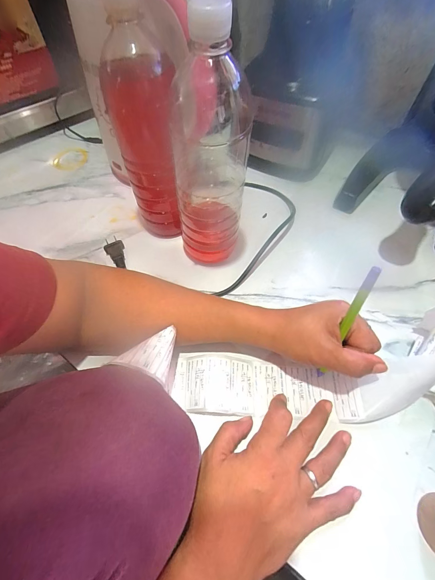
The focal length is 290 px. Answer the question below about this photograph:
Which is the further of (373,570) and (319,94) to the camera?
(319,94)

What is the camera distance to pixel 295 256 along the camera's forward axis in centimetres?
40.6

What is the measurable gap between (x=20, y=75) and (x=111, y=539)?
0.66 m

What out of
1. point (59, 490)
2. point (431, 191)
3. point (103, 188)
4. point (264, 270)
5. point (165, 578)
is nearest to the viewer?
point (59, 490)

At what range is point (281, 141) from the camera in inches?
17.58

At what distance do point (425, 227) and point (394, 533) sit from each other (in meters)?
0.36

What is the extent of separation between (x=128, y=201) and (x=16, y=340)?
30.5 centimetres

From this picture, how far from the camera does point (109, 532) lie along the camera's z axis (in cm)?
18.5

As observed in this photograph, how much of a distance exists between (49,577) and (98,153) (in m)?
0.57

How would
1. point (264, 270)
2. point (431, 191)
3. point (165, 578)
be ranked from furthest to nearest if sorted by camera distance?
point (264, 270)
point (431, 191)
point (165, 578)

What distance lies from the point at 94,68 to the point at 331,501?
20.56 inches

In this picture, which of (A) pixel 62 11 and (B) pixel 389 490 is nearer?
(B) pixel 389 490

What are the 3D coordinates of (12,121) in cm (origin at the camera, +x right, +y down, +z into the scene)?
(-38.6, -31.8, 50.1)

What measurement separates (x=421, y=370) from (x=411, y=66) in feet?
1.64

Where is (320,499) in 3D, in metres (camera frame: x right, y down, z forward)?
(0.086, 0.175, 0.267)

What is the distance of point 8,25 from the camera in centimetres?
39.8

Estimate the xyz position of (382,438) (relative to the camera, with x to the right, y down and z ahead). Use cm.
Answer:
(15.6, 13.8, 29.9)

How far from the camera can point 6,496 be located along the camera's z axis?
19.0 cm

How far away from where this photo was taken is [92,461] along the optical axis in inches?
7.54

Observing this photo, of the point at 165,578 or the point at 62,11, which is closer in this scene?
the point at 165,578

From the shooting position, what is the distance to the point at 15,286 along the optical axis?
21.1 centimetres

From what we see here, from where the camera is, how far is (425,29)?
1.397ft

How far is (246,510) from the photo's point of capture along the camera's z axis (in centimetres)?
23.5
